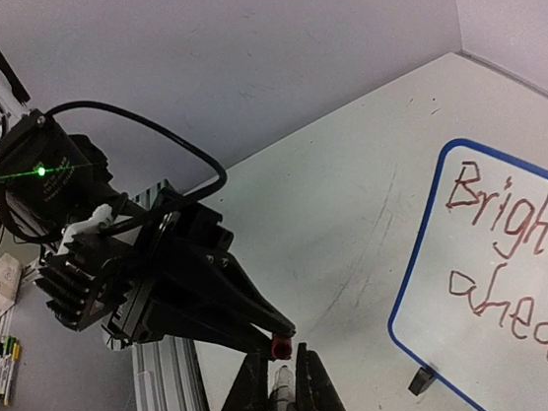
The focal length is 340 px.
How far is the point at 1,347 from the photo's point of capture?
0.539 metres

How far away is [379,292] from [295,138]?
36.3cm

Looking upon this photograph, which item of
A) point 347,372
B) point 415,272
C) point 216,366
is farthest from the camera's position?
point 216,366

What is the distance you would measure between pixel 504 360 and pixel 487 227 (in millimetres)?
110

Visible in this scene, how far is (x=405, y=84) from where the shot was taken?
0.622 metres

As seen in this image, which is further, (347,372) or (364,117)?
(364,117)

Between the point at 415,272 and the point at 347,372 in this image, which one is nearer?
the point at 415,272

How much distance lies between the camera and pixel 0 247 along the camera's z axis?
653 mm

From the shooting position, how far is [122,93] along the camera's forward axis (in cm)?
53.2

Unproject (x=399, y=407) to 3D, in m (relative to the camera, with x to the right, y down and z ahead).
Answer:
(0.123, 0.201, 0.281)

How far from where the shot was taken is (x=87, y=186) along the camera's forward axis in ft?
0.661

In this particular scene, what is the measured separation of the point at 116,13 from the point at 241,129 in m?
0.318

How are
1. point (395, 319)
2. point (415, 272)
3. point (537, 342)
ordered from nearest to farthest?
point (537, 342)
point (415, 272)
point (395, 319)

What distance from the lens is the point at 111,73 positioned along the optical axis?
1.661ft

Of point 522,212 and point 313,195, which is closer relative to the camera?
point 522,212

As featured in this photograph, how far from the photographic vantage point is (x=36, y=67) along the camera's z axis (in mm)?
452

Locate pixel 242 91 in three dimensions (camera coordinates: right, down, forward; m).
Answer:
(-0.057, -0.209, 0.597)

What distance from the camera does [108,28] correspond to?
0.459m

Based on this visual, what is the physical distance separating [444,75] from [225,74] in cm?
43.4

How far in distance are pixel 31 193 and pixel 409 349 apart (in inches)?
13.35

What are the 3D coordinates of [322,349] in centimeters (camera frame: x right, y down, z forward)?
(5.4, 16.2, 35.6)

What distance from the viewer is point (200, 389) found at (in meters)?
0.376

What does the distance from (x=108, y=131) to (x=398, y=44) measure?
0.599 m
